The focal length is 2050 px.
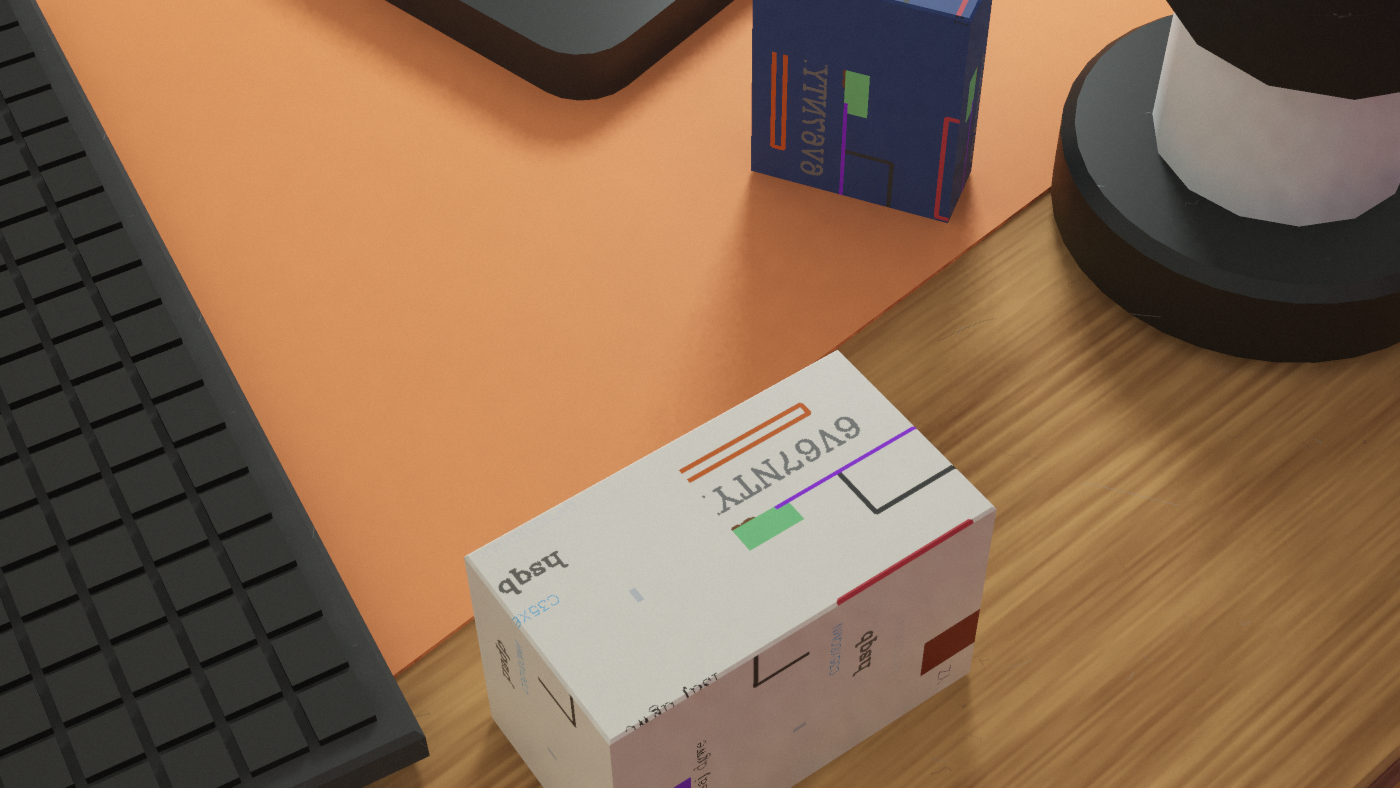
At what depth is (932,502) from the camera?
509mm

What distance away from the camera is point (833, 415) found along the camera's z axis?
20.75 inches

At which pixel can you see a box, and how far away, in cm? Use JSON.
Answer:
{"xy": [736, 596], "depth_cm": 49.1}

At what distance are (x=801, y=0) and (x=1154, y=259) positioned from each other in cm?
13.4

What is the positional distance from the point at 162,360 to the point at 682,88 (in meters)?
0.21

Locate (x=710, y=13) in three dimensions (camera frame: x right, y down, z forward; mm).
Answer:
(4, -138, 742)

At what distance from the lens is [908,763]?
54.9cm

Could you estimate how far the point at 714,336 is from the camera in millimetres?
646

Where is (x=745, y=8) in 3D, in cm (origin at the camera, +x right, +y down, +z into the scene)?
(1.7, -14.1, 74.8)

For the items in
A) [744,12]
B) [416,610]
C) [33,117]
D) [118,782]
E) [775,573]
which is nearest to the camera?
[775,573]

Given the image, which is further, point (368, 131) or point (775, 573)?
point (368, 131)

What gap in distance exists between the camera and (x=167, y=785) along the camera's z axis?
530mm

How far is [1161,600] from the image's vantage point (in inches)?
22.89

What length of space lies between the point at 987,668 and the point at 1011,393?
0.10 metres

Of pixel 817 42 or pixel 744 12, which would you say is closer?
pixel 817 42

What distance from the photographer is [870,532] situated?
0.50m

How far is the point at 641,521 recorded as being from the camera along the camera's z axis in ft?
1.66

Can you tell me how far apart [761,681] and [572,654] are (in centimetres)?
4.7
